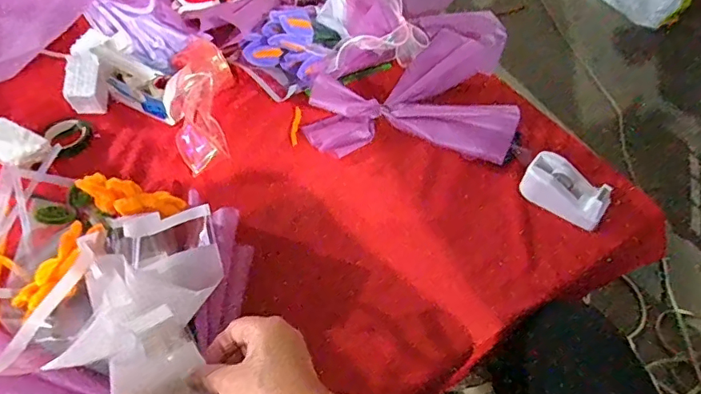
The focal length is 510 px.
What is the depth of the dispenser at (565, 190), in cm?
62.6
